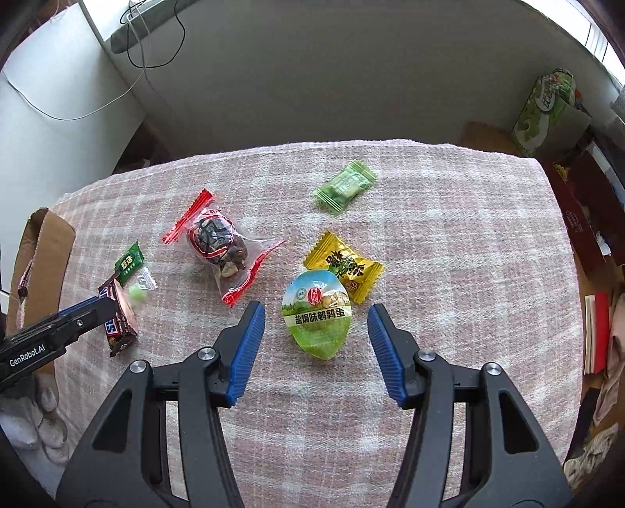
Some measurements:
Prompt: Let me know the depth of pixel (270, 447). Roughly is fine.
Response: 5 in

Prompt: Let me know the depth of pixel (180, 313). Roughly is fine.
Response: 6 in

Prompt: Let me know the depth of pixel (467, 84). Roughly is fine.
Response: 16 in

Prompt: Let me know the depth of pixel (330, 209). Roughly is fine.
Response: 7 in

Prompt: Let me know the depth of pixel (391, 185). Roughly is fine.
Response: 7 in

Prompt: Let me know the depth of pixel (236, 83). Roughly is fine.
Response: 18 in

